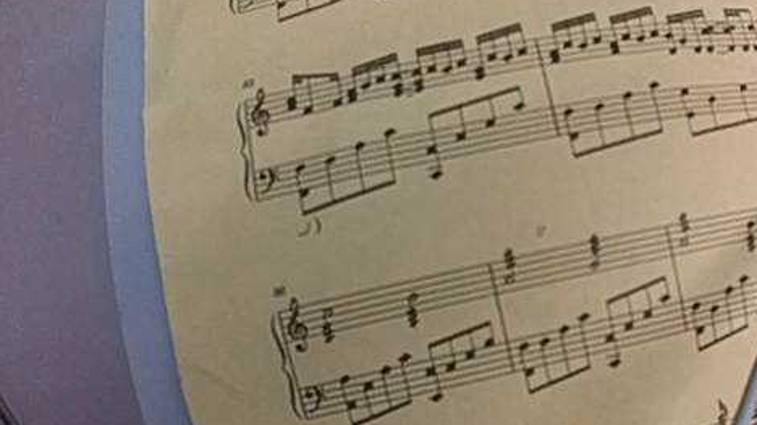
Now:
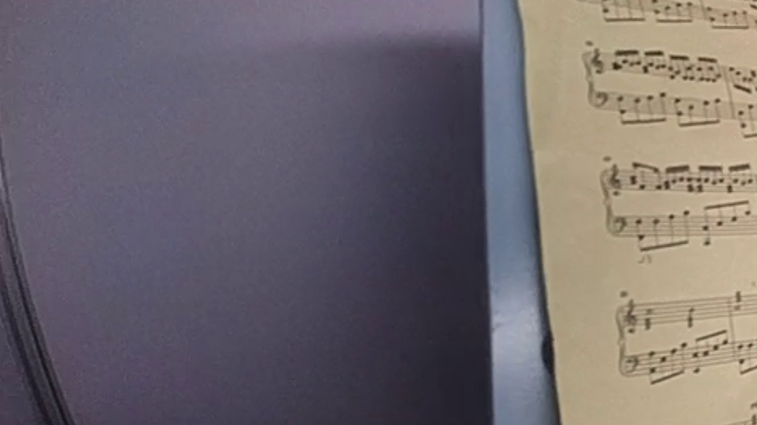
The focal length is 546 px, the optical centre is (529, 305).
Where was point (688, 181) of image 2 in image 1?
[394, 79]
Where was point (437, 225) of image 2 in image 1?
hidden
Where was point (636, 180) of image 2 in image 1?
[297, 101]
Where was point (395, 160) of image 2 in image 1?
hidden
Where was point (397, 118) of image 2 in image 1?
hidden
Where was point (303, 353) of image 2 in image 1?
hidden
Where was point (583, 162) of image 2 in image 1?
[214, 101]
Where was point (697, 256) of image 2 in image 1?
[417, 200]
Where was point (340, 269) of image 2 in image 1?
hidden
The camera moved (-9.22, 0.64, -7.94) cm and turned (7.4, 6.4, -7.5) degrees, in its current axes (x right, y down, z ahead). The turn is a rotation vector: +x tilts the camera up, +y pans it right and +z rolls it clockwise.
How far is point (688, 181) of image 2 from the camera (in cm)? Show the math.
In image 1: (394, 79)
Lens distortion: too large to triangulate
Estimated depth: about 18.8 cm
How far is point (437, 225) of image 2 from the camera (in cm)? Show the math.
In image 1: hidden, so can't triangulate
Estimated depth: about 55.4 cm
